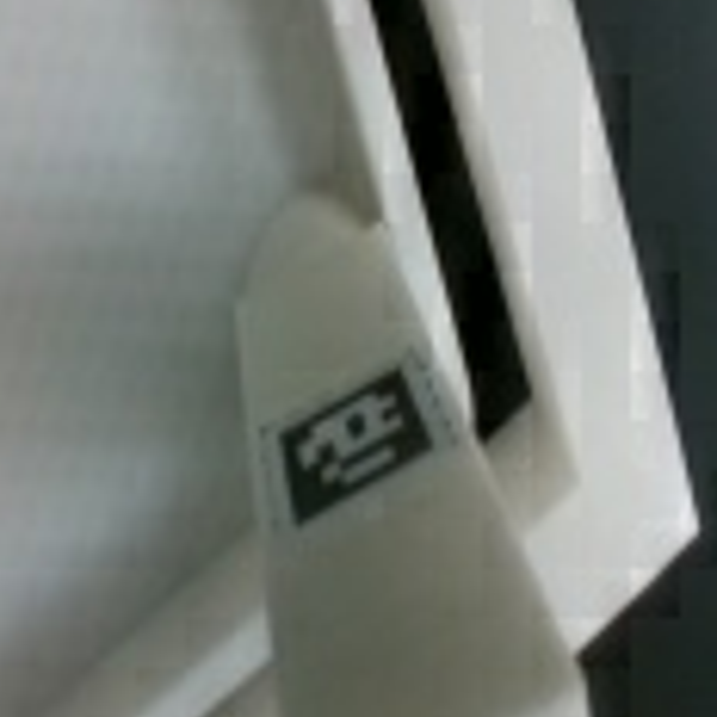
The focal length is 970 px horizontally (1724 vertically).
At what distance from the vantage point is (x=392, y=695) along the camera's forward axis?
0.105 metres

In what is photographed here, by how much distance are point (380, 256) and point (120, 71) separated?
59 mm

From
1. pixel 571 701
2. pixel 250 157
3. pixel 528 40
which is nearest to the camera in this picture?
pixel 571 701

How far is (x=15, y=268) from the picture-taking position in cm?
20.4

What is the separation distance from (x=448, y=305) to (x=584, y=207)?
0.033 metres

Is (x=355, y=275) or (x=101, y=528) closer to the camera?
(x=355, y=275)

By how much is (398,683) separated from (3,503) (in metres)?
0.136

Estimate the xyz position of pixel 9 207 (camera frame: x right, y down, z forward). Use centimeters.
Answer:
(-7.4, -1.8, 20.1)

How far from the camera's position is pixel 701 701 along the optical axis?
0.835 ft

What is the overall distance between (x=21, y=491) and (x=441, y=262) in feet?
0.322

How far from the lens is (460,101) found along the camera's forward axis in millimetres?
188

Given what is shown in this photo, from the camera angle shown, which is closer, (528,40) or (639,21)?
(528,40)

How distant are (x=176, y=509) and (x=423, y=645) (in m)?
0.121

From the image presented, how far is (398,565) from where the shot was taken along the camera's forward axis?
12.0cm

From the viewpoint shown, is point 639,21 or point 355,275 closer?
point 355,275

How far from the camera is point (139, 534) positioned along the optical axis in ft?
0.720

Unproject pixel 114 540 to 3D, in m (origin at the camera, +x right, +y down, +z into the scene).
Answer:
(-0.056, 0.024, 0.219)

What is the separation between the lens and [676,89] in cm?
22.4

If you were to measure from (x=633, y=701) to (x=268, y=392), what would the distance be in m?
0.125

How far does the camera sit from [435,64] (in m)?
0.205

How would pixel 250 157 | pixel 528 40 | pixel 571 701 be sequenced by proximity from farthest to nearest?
pixel 250 157 → pixel 528 40 → pixel 571 701

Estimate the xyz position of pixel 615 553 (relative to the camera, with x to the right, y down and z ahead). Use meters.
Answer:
(0.053, 0.023, 0.210)

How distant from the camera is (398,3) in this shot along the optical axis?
203 mm
